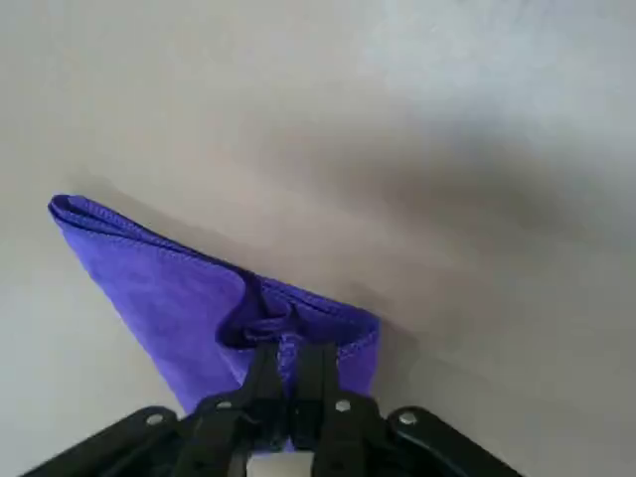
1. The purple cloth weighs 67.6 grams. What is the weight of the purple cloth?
67.6 grams
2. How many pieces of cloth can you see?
There is one piece of cloth.
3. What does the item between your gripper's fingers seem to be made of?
It seems to be made of soft fabric.
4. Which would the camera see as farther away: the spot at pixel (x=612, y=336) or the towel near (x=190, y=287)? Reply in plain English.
It would be the towel near (x=190, y=287).
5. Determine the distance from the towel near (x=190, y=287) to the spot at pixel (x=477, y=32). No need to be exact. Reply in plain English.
Just about 19 cm.
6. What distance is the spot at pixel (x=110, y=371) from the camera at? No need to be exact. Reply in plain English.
29 cm or so.
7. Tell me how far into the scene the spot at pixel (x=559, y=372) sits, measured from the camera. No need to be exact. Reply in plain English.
Close to 17 cm.
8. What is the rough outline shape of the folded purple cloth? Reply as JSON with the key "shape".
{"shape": "triangle"}
